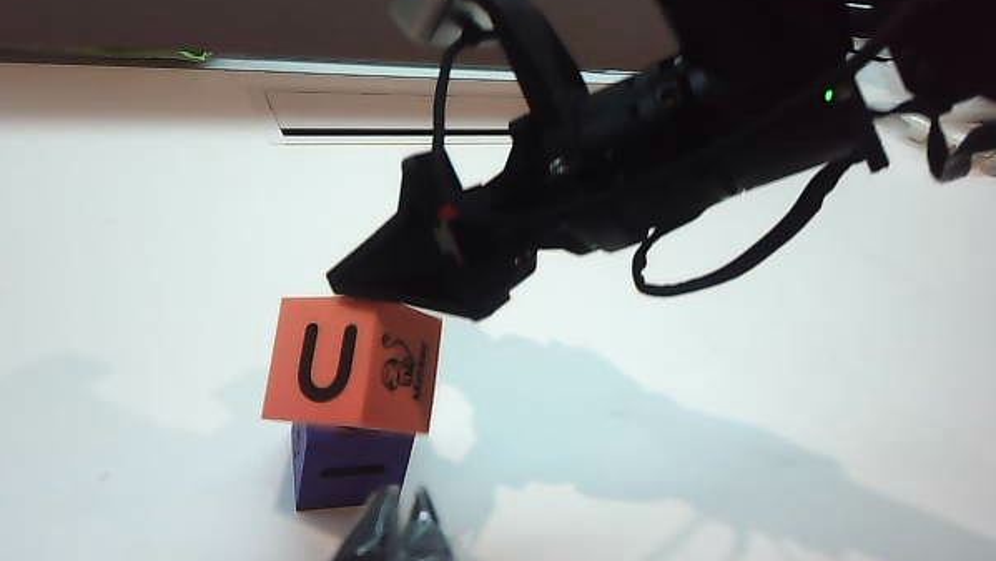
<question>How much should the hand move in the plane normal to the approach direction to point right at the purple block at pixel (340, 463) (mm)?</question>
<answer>Left by 58 millimetres; down by 196 millimetres.</answer>
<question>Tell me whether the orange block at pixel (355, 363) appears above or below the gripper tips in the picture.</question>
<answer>Above.</answer>
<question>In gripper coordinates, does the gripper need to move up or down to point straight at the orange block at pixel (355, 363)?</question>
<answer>Down.</answer>
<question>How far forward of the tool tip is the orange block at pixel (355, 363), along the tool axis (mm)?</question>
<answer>185 millimetres.</answer>
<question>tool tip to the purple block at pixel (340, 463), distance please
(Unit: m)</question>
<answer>0.280 metres.</answer>
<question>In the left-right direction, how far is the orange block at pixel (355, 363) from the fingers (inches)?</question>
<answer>Left by 1.8 inches.</answer>
